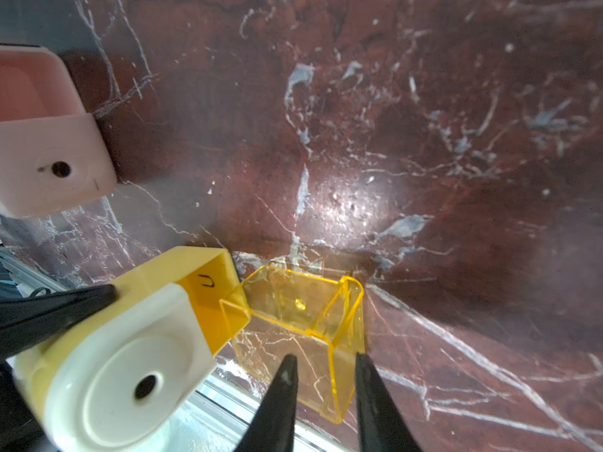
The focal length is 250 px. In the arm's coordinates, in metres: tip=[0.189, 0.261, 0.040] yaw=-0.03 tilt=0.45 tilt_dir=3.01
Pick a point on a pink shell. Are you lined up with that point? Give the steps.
Pink shell: at (35, 157)
Going straight down, the gripper lands at: (326, 367)
Error right in the picture ≈ -0.164 m
Error up in the picture ≈ 0.060 m
Picture right, in the arm's axes = (cos(yaw), sin(yaw)) = (cos(-0.03), sin(-0.03)) = (1.000, -0.030)
Picture up, in the arm's axes = (-sin(yaw), cos(yaw)) = (0.030, 1.000)
Move = error right × picture right + error up × picture up = -0.164 × (1.000, -0.030) + 0.060 × (0.030, 1.000) = (-0.162, 0.065) m
Goal = tip + move = (0.189, 0.261) + (-0.162, 0.065) = (0.027, 0.326) m
Length of the move = √((-0.162)² + 0.065²) = 0.175 m
Lined up (within 0.02 m)? 0.175 ≥ 0.02, so no
